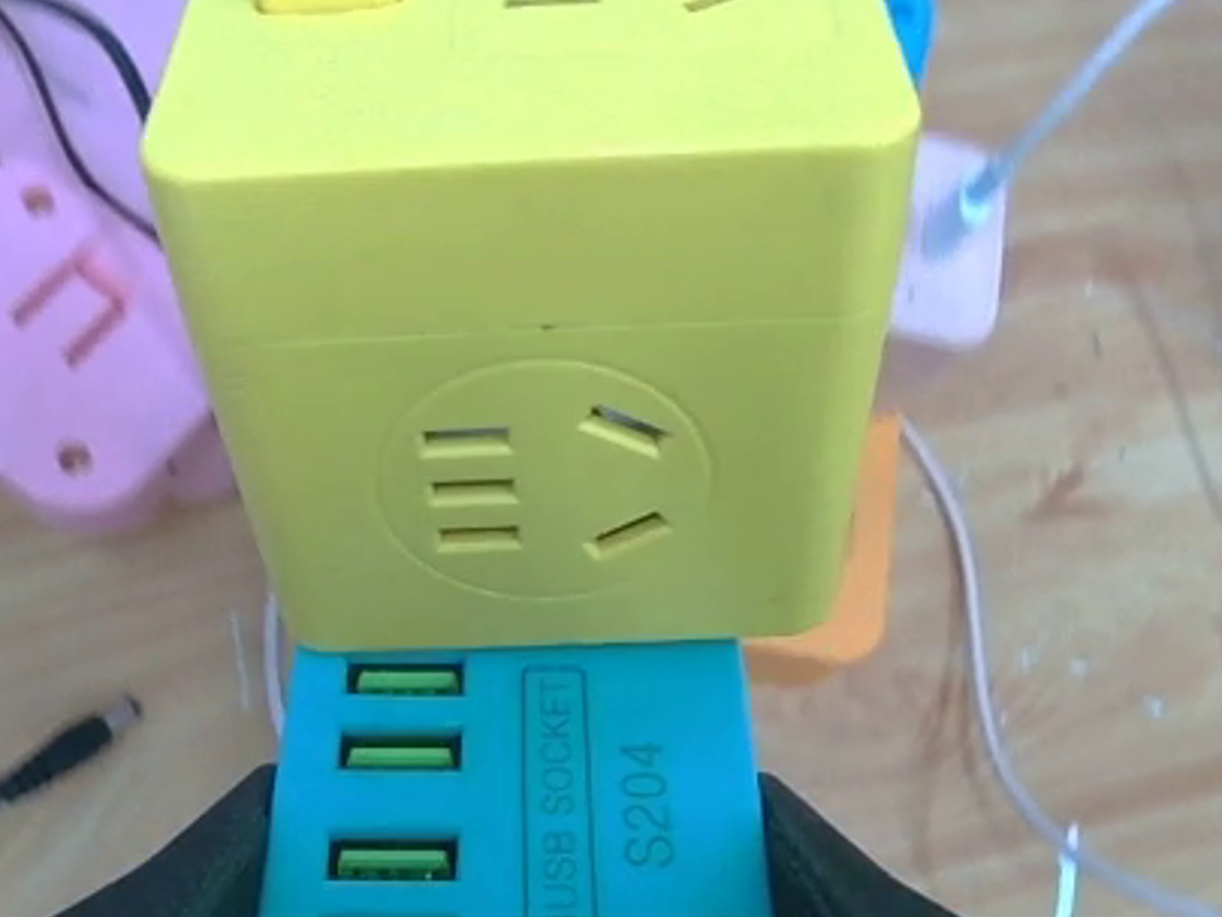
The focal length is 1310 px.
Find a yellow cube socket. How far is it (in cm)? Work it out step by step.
Position in the image: (532, 137)
Edge pixels: (173, 274), (894, 274)
Size in the image = 894 - 173 = 721 px
True size ≈ 5.5 cm
Distance from the camera = focal length · true size / size in the image = 1310 · 5.5 / 721 = 10.0 cm
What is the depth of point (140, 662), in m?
0.281
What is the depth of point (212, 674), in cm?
28.3
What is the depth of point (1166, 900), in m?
0.305
